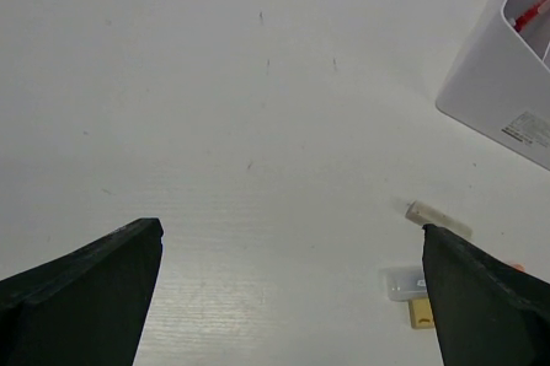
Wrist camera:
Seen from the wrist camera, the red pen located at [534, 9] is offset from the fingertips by 7.6 in right.
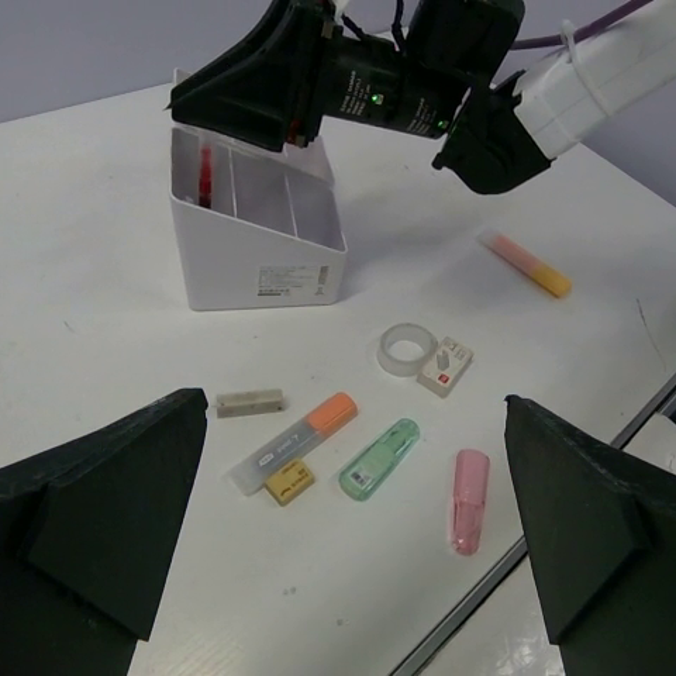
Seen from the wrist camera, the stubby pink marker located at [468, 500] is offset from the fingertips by 3.1 in right.
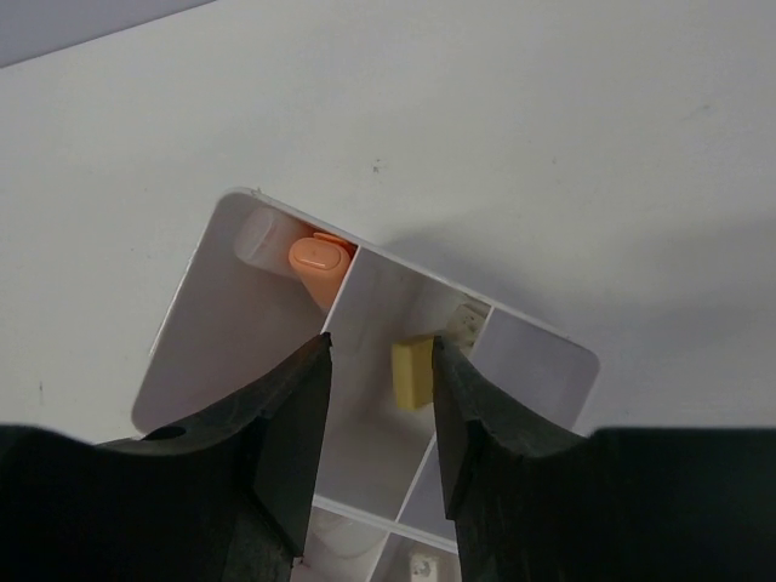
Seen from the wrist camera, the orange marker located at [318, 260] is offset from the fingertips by 0.9 in left.
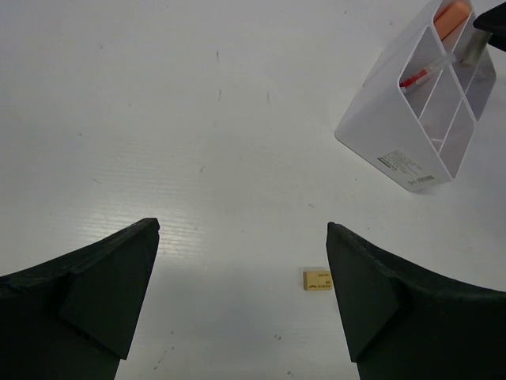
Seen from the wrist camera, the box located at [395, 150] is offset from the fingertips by 7.0 in right.
